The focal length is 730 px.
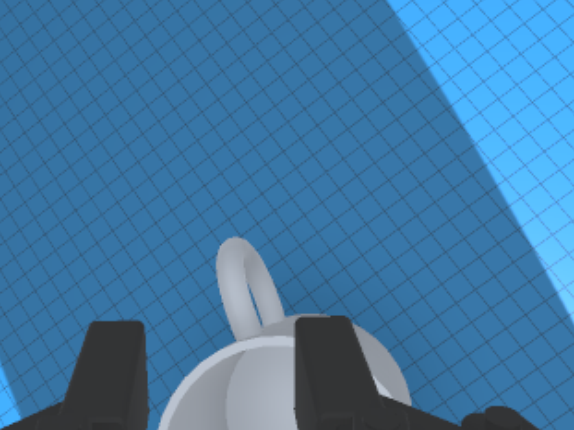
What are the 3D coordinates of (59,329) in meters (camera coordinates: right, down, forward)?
(-0.111, 0.056, 0.354)

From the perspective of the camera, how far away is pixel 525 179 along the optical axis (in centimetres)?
32.9

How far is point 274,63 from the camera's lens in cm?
34.7

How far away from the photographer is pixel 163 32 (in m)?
0.356

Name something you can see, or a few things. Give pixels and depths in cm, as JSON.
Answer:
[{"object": "mug", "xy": [246, 410], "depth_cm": 33.5}]

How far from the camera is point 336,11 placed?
1.130 ft

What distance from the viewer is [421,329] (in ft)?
1.087

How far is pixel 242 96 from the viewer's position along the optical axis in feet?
1.142

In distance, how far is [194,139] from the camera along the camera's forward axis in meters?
0.350

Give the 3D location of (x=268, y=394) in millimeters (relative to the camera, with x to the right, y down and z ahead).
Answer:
(-9, 79, 335)

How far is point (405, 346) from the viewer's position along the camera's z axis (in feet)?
1.089
